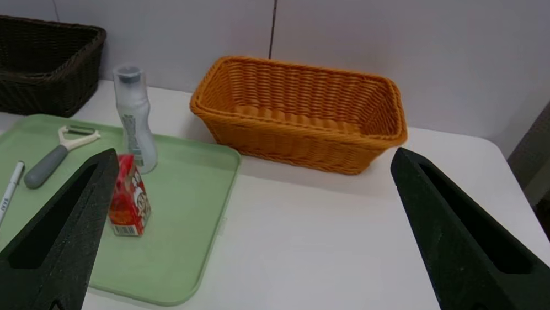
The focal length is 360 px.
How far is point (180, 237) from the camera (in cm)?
43.2
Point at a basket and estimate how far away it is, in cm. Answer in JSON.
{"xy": [20, 58], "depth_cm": 71.8}
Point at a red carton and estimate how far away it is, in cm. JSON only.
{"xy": [130, 209], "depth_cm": 39.8}
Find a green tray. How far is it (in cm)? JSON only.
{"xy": [150, 267], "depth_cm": 40.0}
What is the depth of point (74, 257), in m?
0.084
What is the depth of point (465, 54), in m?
0.529
